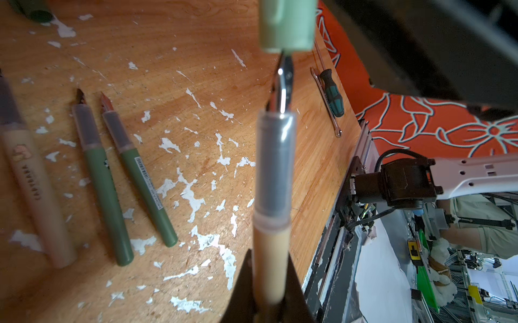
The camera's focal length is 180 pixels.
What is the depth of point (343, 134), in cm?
47.0
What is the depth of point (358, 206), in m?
0.41
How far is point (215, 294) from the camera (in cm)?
17.2
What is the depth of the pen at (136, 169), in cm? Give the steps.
True span ≈ 12.4 cm
Edge pixels: (101, 98), (174, 245)
Apparent span = √((174 - 101)² + (245 - 98)²) = 164 px
Depth = focal length · true span / apparent span = 180 · 12.4 / 164 = 13.6 cm
